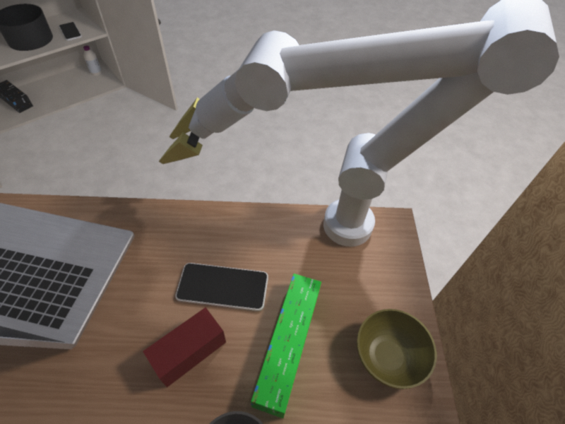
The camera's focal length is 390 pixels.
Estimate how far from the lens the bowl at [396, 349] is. about 63.5 cm
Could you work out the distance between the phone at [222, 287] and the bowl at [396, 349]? about 30.8 cm
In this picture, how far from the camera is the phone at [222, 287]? about 68.5 cm
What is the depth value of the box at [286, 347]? about 59.3 cm
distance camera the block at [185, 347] about 57.7 cm
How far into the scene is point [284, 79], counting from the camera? about 49.8 cm
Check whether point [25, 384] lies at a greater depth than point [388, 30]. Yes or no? no
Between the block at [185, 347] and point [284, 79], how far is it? about 40.4 cm
